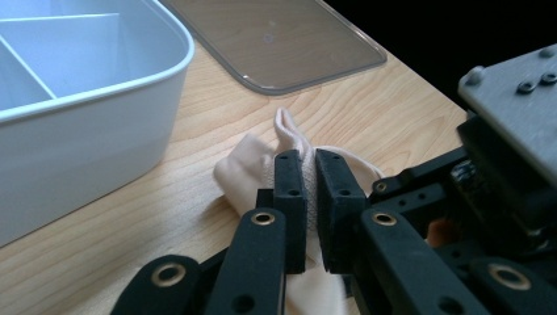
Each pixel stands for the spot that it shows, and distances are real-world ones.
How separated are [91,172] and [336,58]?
0.335 meters

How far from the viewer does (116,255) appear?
0.452ft

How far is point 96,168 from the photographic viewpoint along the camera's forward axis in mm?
127

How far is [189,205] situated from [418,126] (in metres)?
0.302

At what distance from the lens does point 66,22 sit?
145 mm

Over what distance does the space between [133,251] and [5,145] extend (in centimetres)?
7.7

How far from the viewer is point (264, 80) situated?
280 millimetres

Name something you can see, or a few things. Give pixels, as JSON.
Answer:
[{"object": "sock", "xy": [243, 172]}]

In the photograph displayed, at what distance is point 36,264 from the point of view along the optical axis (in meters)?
0.123

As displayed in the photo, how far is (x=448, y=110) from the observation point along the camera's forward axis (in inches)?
16.93

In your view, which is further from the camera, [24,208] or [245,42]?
[245,42]

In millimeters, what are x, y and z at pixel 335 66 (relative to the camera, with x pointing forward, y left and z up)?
(366, -73, 118)

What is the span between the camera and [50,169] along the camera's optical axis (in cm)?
10.6

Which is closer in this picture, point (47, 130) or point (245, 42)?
point (47, 130)

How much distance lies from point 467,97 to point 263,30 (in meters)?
0.292

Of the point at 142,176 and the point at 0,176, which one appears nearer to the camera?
the point at 0,176

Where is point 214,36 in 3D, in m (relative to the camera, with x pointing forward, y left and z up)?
(0.296, 0.067, 0.127)

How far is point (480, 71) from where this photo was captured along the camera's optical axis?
3.99 inches
